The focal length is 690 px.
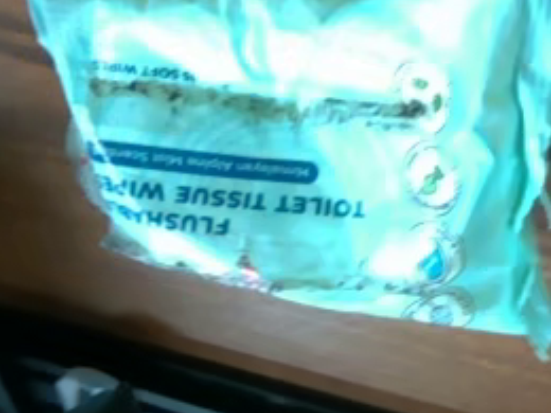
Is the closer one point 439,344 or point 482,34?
point 482,34

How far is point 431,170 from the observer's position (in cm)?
12.0

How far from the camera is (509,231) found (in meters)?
0.122

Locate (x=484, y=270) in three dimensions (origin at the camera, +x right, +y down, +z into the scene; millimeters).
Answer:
(39, 12, 125)

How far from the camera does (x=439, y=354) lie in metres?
0.201

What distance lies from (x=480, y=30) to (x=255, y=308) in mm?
143

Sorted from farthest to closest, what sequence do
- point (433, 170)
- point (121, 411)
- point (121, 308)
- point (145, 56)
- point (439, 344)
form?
point (121, 308), point (439, 344), point (145, 56), point (433, 170), point (121, 411)

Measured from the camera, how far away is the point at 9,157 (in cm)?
24.4

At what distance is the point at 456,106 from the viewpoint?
112 mm

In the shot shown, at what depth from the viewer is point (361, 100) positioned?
12.1 cm

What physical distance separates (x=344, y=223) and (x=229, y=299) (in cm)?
10.8

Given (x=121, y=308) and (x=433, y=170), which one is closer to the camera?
(x=433, y=170)

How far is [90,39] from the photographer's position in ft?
0.476

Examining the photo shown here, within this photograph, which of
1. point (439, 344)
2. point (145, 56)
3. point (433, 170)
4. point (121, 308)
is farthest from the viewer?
point (121, 308)

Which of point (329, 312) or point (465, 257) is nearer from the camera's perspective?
point (465, 257)

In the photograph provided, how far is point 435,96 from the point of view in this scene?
0.114 metres

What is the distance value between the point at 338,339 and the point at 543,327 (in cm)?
8.8

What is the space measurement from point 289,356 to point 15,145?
0.111 metres

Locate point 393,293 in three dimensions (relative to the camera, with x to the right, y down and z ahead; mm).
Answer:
(23, 17, 131)

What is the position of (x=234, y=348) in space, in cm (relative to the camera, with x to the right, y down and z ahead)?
(-1.3, 4.9, 24.8)

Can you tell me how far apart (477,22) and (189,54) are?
5.7cm

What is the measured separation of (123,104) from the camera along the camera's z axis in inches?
5.73
